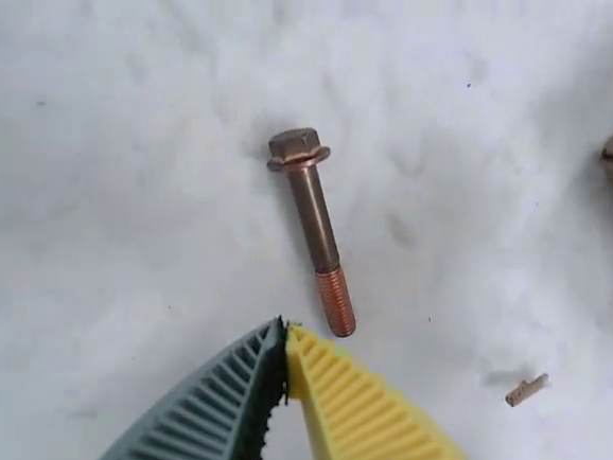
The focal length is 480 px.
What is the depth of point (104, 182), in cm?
16.9
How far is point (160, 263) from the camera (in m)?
0.177
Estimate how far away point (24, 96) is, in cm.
16.0
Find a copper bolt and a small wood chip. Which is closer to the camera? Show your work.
Copper bolt: pixel (313, 228), depth ≈ 16.6 cm
Small wood chip: pixel (525, 389), depth ≈ 19.8 cm
Comparison: 16.6 < 19.8
Closer to the camera: copper bolt
